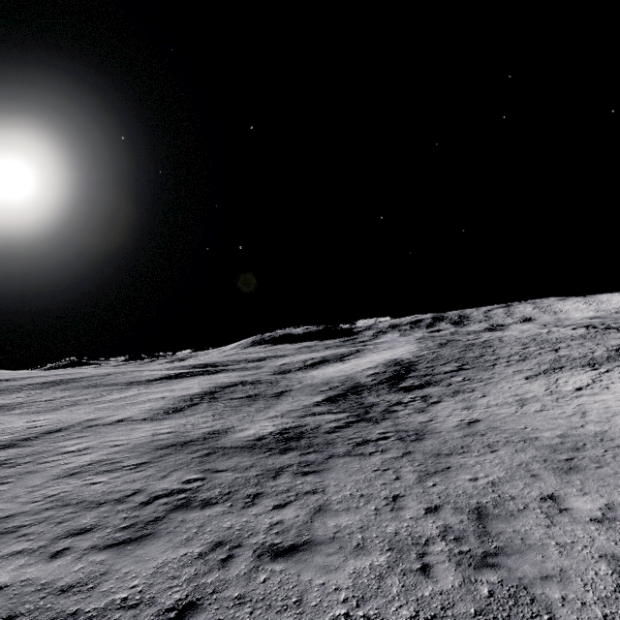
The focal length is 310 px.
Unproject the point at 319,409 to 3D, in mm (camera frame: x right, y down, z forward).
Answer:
(629, 6787, 21188)

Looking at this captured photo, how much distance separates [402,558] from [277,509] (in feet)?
11.8

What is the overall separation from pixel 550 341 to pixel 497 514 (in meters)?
36.1

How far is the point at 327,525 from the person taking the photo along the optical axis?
7762mm

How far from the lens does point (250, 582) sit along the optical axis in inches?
237

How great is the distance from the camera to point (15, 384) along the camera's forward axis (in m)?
52.2

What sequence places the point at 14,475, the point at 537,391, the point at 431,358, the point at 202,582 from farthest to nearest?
1. the point at 431,358
2. the point at 537,391
3. the point at 14,475
4. the point at 202,582

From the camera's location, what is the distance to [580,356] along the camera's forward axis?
26.9 meters

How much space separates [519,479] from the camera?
9.55 meters

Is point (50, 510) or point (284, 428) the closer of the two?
point (50, 510)

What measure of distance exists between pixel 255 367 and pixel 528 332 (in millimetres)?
43970

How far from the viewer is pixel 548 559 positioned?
6.23 metres

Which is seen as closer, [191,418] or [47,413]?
[191,418]

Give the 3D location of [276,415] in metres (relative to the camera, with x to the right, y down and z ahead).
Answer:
(-2.21, 6.94, 20.47)

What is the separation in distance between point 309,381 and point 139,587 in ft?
86.5

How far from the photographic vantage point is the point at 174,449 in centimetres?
1444

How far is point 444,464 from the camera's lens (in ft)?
36.2

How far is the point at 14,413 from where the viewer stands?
1144 inches

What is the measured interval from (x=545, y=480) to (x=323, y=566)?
740cm

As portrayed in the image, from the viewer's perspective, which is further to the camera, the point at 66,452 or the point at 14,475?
the point at 66,452

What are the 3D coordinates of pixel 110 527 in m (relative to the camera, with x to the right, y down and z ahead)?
(-5.25, 5.73, 8.17)

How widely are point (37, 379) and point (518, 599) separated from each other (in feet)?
245

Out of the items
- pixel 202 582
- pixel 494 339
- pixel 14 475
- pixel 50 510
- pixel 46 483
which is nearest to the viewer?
pixel 202 582
